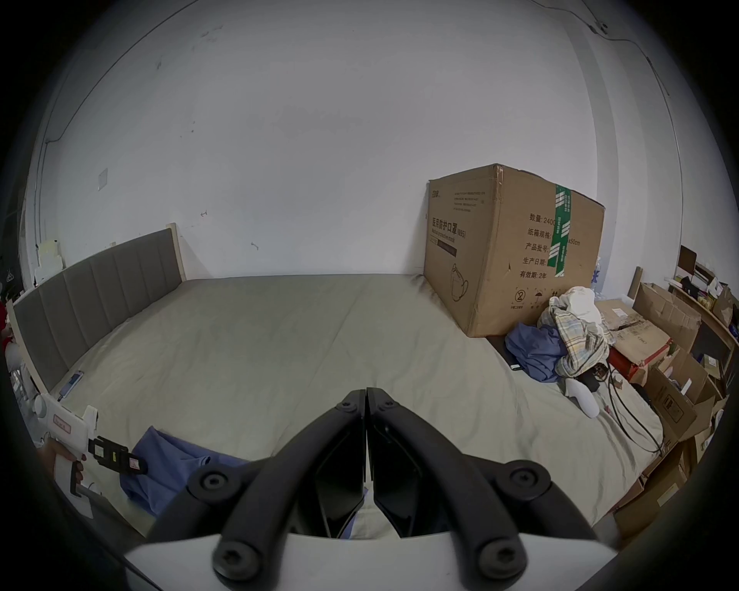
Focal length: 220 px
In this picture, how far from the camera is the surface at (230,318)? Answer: 0.688m
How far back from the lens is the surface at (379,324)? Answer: 0.678m
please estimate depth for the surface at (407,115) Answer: 0.831m
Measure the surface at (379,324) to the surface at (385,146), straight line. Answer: 0.850m
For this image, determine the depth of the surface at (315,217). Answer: 1.041m
